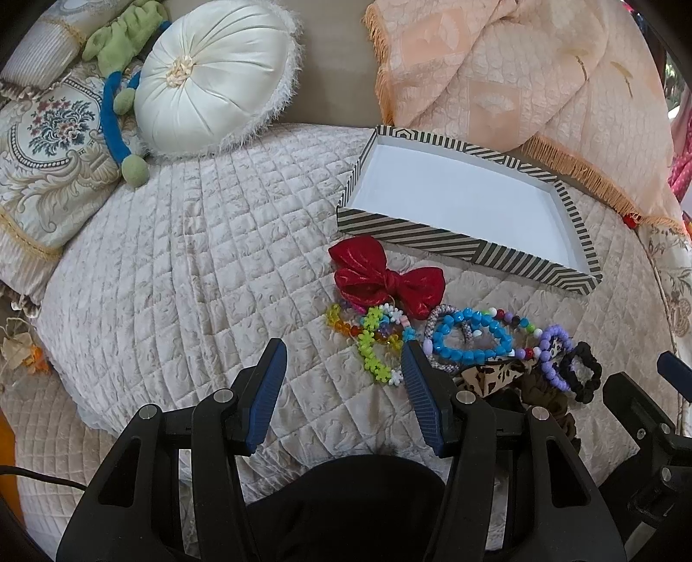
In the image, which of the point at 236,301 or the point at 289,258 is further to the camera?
the point at 289,258

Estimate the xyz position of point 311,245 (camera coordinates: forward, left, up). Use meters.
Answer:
(0.274, 0.032, 0.039)

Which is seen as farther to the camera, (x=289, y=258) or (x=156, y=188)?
(x=156, y=188)

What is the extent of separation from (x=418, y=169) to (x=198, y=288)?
327mm

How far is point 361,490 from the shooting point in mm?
135

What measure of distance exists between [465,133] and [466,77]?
0.113m

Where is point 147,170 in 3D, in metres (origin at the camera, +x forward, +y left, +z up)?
(0.384, 0.381, 0.220)

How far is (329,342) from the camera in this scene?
21.0 centimetres

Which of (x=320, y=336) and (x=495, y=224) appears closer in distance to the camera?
(x=320, y=336)

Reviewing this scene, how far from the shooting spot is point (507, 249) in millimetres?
224

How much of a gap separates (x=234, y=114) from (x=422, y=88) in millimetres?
327

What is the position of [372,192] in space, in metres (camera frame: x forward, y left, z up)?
(0.320, -0.038, 0.114)

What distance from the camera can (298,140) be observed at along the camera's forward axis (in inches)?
16.80

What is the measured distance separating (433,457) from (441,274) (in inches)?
6.24

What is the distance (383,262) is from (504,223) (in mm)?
191

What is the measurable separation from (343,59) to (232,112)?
0.802 ft

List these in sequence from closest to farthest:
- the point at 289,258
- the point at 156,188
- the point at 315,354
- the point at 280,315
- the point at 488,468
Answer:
the point at 488,468, the point at 315,354, the point at 280,315, the point at 289,258, the point at 156,188

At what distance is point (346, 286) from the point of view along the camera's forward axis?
0.215m

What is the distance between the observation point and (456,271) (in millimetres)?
254

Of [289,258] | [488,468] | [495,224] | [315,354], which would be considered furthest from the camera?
[495,224]

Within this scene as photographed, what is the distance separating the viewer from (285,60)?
1.099ft

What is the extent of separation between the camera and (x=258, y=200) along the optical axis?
1.059 ft

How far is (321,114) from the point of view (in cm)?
49.7
